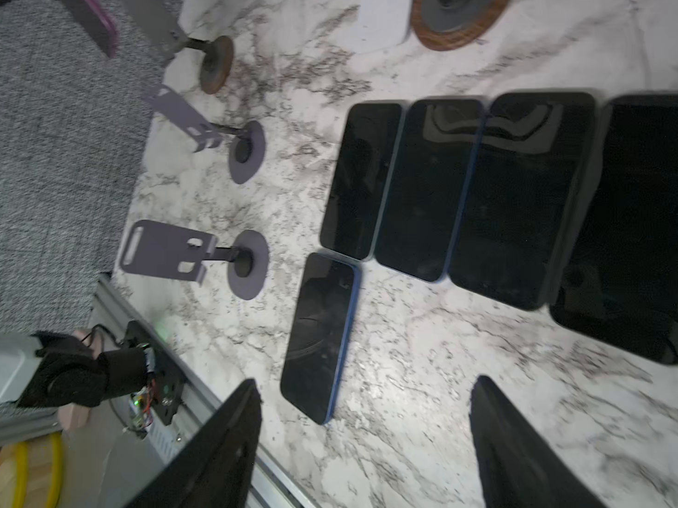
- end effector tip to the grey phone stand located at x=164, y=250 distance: 32.0 centimetres
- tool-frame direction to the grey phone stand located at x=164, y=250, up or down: down
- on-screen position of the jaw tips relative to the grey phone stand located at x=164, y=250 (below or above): below
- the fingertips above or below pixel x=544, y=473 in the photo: above
